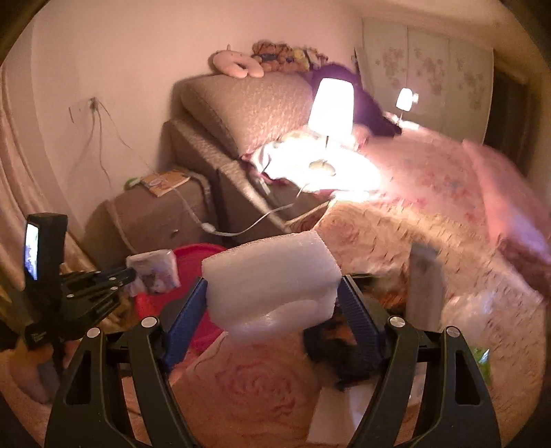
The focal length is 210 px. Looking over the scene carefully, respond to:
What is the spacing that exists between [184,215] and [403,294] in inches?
33.83

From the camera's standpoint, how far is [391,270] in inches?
9.11

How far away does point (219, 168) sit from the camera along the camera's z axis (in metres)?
0.865

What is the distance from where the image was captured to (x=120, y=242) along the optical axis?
37.46 inches

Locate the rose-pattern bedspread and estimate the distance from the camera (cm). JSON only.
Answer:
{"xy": [255, 383], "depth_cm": 16.8}

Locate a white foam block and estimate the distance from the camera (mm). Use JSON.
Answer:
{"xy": [272, 279], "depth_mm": 115}

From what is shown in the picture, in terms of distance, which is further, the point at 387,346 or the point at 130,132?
the point at 130,132

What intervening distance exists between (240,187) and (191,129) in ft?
1.384

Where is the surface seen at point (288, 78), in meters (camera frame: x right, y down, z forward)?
(0.102, -1.014, 1.194)

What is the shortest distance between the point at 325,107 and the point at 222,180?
0.518m

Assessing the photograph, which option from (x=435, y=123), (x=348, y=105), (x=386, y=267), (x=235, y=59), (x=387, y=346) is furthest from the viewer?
(x=435, y=123)

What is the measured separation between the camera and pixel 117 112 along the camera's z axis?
27.06 inches

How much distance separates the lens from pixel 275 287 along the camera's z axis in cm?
11.3

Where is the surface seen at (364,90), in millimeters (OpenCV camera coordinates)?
(667, -1000, 1218)

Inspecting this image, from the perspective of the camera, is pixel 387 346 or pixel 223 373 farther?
pixel 223 373

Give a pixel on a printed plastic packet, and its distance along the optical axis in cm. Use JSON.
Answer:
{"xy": [157, 269], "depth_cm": 23.9}

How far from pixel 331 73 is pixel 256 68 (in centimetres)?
54.9

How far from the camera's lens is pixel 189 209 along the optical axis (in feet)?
2.840

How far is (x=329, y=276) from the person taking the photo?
4.57 inches

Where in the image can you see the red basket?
[196, 258]

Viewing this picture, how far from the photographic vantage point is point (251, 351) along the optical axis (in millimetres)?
194
